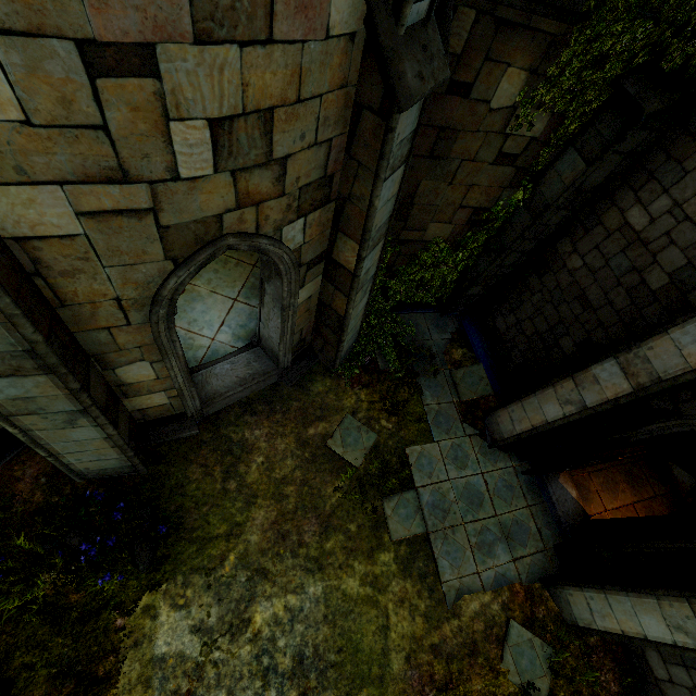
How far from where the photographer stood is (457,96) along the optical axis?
5.04 m

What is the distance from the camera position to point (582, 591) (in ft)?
19.2

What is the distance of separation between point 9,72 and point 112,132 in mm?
523

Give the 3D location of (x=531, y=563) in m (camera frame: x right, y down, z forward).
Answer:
(3.51, 4.14, 6.67)

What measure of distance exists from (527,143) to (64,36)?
639cm

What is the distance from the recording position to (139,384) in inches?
198

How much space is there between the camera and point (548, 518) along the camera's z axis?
283 inches

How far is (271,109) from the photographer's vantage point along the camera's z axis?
290cm

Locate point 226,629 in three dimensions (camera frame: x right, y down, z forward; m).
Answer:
(-1.80, 4.18, 5.18)

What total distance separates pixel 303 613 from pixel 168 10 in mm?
7206

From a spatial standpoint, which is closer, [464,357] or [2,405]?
[2,405]

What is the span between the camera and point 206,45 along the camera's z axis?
2289mm

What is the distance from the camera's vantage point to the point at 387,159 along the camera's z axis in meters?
3.74

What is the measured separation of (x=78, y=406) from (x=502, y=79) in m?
6.98

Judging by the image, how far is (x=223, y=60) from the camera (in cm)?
241

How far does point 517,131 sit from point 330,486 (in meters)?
7.01

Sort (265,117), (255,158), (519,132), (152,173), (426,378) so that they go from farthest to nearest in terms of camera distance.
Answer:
(426,378) → (519,132) → (255,158) → (265,117) → (152,173)

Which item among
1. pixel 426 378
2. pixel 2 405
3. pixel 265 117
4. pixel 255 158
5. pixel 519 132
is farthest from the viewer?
pixel 426 378

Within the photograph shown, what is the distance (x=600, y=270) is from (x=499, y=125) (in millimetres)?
3063

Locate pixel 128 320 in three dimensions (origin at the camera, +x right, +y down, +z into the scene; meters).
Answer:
(-2.46, -0.31, 3.91)

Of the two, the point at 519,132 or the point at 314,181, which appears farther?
the point at 519,132

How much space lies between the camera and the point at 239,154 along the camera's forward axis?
3018 millimetres

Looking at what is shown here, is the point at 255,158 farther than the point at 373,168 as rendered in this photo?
No
